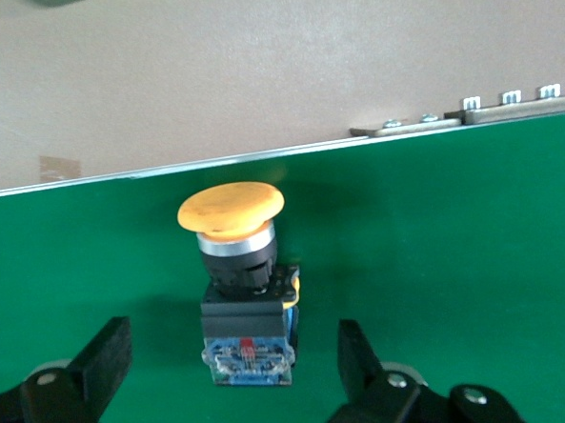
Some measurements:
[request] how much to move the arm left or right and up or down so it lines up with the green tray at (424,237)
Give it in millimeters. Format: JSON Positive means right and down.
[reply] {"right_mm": 77, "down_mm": -44}
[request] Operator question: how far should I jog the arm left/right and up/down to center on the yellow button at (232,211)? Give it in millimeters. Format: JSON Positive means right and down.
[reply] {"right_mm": 0, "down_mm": -57}
